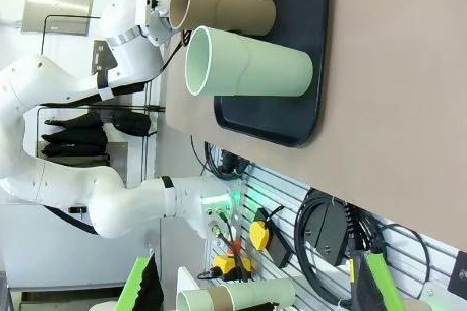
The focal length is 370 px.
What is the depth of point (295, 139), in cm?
52.9
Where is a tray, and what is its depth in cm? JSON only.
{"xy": [283, 121], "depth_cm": 56.3}
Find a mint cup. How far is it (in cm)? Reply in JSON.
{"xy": [226, 63], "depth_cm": 42.0}
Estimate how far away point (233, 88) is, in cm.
45.2
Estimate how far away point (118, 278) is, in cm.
430.7
